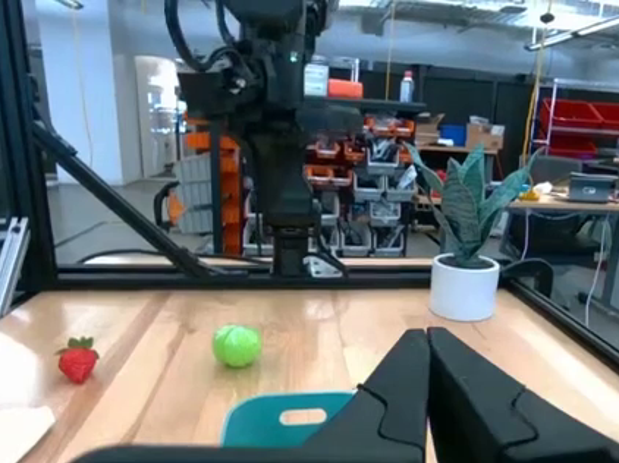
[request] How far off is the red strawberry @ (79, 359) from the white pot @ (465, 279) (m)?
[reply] 0.458
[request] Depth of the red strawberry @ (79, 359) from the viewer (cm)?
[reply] 46.0
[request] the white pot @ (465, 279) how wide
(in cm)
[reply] 9.5
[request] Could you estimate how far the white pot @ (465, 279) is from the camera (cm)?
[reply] 64.8
